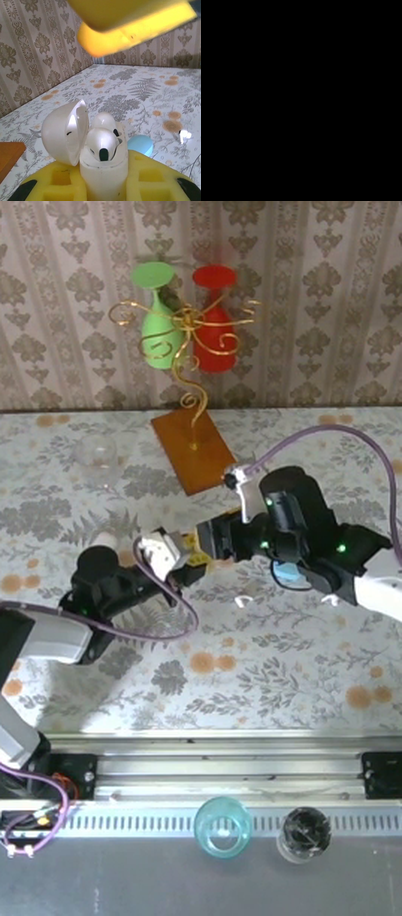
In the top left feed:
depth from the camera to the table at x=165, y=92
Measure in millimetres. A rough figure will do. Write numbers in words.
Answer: four hundred sixty-one millimetres
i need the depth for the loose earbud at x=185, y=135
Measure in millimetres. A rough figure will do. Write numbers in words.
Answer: two hundred ninety-eight millimetres
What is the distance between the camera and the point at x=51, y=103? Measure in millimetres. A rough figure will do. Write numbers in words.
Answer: five hundred fifteen millimetres
